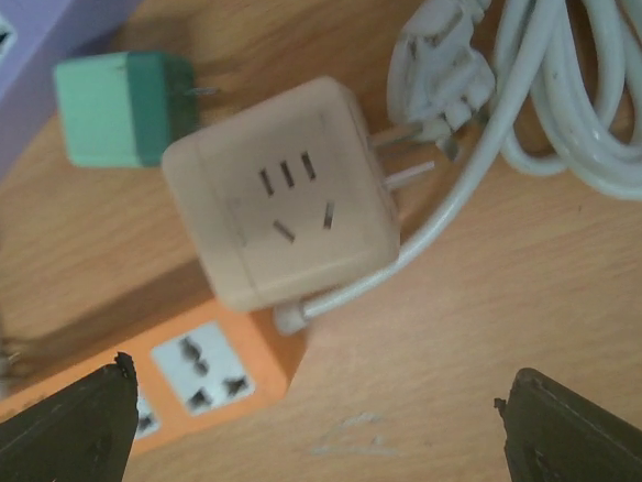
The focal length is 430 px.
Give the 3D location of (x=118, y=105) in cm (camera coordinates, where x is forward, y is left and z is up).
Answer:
(15.5, 7.4, 4.9)

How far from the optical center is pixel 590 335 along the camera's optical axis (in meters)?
0.171

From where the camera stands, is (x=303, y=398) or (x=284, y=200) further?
(x=303, y=398)

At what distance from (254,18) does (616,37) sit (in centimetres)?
12.1

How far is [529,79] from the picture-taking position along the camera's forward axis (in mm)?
131

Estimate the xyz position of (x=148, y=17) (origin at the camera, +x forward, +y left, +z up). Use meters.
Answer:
(0.170, 0.069, 0.089)

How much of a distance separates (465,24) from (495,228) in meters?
0.076

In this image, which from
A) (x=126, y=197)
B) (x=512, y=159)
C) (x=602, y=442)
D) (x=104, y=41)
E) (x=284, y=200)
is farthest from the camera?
(x=126, y=197)

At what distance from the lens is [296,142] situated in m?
0.116

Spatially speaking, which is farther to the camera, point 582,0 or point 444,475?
point 444,475

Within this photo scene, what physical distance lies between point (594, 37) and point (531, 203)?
2.25 inches

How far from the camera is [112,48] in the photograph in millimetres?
175

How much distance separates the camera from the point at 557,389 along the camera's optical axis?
8.0 centimetres

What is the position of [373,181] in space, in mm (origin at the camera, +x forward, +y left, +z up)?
(118, -14, 16)

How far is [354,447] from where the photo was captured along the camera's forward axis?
0.205 m

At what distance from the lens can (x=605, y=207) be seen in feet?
0.518

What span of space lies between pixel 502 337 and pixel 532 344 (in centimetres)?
1.2

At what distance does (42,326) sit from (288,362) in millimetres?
140

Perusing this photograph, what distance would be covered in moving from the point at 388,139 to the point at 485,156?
3.2 cm

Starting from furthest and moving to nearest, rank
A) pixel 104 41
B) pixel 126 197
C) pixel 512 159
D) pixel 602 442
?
1. pixel 126 197
2. pixel 104 41
3. pixel 512 159
4. pixel 602 442

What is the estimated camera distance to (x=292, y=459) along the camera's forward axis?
0.213 m

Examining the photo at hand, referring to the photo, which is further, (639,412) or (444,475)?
(444,475)

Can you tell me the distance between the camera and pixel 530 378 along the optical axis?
0.087 m
